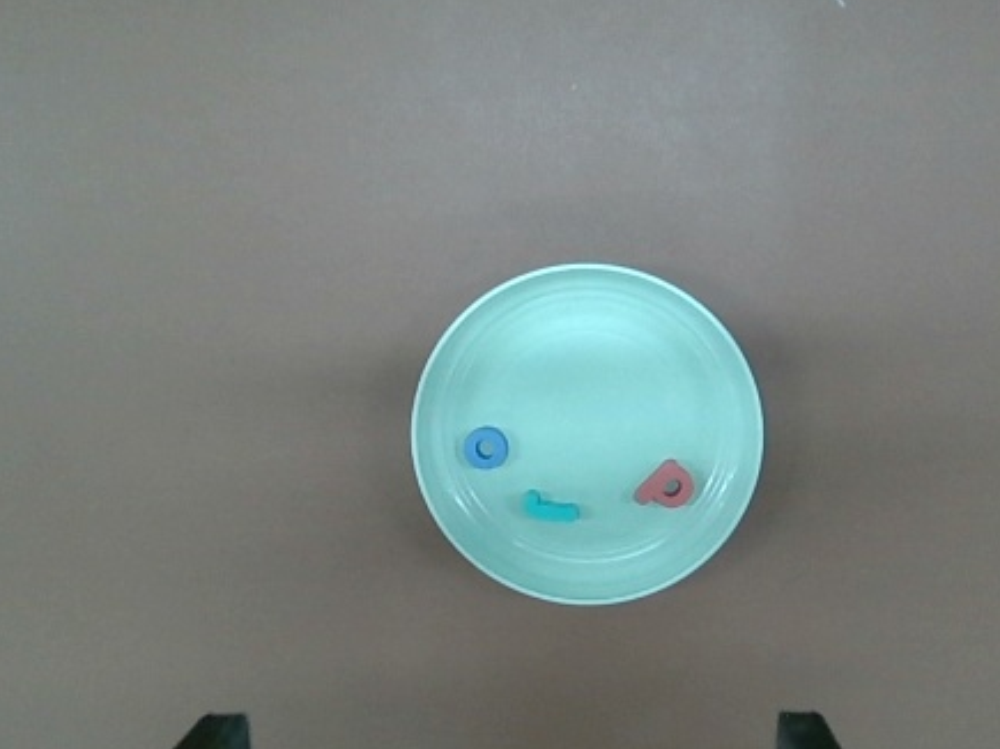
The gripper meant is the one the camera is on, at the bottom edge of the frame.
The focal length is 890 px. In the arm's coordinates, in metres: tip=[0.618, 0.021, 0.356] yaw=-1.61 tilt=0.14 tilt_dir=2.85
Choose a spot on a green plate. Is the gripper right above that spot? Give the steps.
Green plate: at (598, 380)
Spot straight below the gripper: (576, 362)
Gap right in the image ≈ 0.012 m
Gap up in the image ≈ -0.011 m
Image right, in the arm's axes = (cos(yaw), sin(yaw)) = (cos(-1.61), sin(-1.61)) = (-0.039, -0.999)
Image up, in the arm's axes = (-sin(yaw), cos(yaw)) = (0.999, -0.039)
Move = gap right × image right + gap up × image up = 0.012 × (-0.039, -0.999) + (-0.011) × (0.999, -0.039) = (-0.011, -0.012) m
Target = tip + move = (0.618, 0.021) + (-0.011, -0.012) = (0.607, 0.009) m
Distance to move = √((-0.011)² + (-0.012)²) = 0.016 m
Lined up (within 0.02 m)? 0.016 < 0.02, so yes
